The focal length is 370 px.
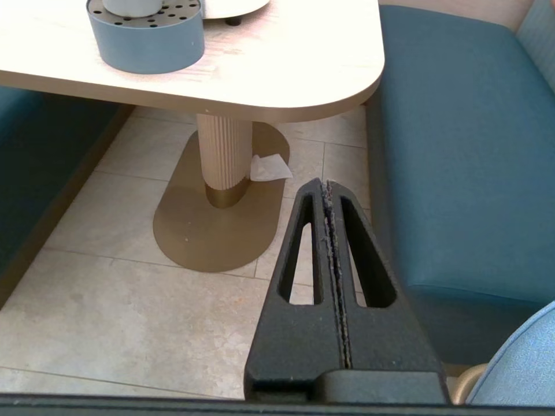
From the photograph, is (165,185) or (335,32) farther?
(165,185)

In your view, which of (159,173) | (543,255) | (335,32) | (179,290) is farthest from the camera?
(159,173)

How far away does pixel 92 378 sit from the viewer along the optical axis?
0.87 metres

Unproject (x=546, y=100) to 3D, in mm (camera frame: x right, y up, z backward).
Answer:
(693, 277, -936)

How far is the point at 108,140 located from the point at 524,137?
1.29 m

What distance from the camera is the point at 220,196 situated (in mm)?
1195

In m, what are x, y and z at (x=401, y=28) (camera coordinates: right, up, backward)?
(0.401, 0.587, -1.199)

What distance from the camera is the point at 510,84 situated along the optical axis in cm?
98.4

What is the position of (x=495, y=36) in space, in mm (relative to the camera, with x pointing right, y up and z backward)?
(703, 556, -1180)

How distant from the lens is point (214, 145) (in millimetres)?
1055

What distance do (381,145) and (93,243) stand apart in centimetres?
86.0

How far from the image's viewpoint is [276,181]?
4.290 ft

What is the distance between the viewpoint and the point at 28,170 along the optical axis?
936 mm

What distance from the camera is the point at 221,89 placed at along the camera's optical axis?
38.9 cm

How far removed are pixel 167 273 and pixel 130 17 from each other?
0.80 meters

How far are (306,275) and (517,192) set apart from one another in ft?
1.97

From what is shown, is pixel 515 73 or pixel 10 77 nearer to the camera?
pixel 10 77

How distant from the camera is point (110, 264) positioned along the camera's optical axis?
1065 mm

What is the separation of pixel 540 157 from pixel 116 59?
2.714 ft

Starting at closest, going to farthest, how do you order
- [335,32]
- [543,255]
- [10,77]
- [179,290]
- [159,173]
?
[10,77], [335,32], [543,255], [179,290], [159,173]

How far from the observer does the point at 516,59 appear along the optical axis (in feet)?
3.56

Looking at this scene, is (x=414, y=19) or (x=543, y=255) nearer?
(x=543, y=255)

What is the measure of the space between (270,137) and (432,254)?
968mm
